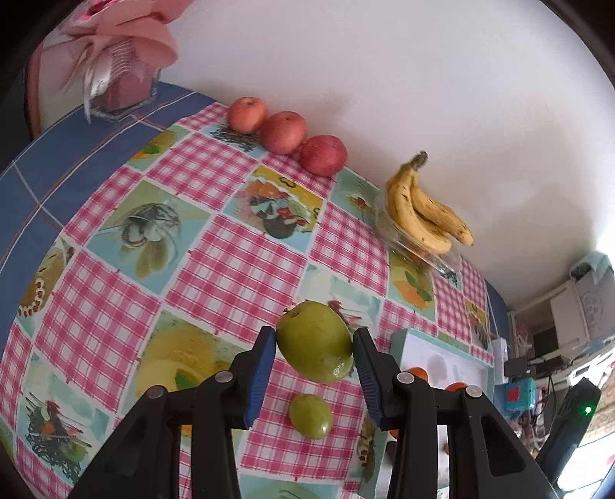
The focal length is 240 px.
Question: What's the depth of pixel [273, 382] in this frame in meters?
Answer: 0.21m

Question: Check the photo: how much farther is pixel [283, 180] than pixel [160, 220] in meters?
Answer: 0.11m

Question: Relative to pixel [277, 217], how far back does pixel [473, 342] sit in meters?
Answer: 0.08m

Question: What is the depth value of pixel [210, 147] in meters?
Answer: 0.30m

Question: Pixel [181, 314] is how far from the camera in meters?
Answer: 0.20m

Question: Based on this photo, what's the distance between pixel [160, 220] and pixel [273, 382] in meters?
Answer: 0.22m

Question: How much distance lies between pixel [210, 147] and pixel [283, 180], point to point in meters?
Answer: 0.13m

